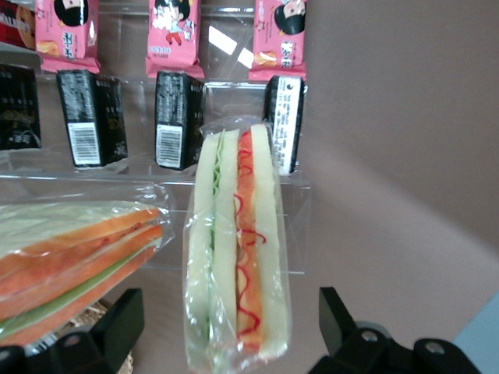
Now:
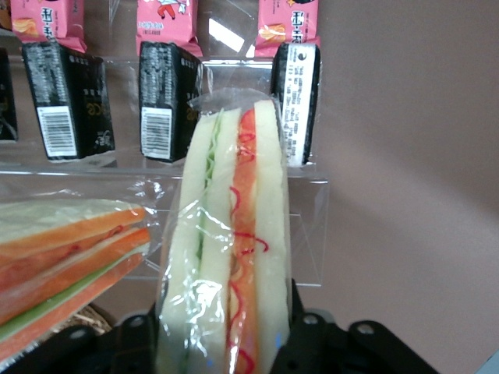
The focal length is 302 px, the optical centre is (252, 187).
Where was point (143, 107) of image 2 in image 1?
[158, 125]
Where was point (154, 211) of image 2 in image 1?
[166, 211]
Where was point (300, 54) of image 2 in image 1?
[288, 85]
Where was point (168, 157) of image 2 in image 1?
[178, 166]
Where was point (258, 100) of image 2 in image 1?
[254, 124]
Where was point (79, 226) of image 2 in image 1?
[109, 223]
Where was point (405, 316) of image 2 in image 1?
[379, 305]
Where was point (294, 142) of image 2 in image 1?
[283, 155]
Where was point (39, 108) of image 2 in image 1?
[69, 124]
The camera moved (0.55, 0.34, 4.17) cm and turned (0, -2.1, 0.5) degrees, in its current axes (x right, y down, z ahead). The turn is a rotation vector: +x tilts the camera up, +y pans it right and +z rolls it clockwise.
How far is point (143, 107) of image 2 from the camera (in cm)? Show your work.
Same point in image 1: (158, 125)
Lens distortion: small
With the camera's turn undone = (158, 125) rotated by (0, 2.1, -0.5) degrees = (169, 126)
Shift in x = 169 - 143 = 26 px
Pixels from centre = 169 - 252 = -83 px
Depth = (focal length * move right - pixels from centre * move ahead) / shift = (302 * 0.55 - (-83) * 4.17) / 26 = (166.1 - (-346.11)) / 26 = 512.21 / 26 = 19.7 cm
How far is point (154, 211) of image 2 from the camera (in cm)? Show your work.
Same point in image 1: (166, 211)
Lens distortion: small
With the camera's turn undone = (166, 211) rotated by (0, 2.1, -0.5) degrees = (178, 211)
Shift in x = 178 - 154 = 24 px
Pixels from centre = 178 - 252 = -74 px
Depth = (focal length * move right - pixels from centre * move ahead) / shift = (302 * 0.55 - (-74) * 4.17) / 24 = (166.1 - (-308.58)) / 24 = 474.68 / 24 = 19.8 cm
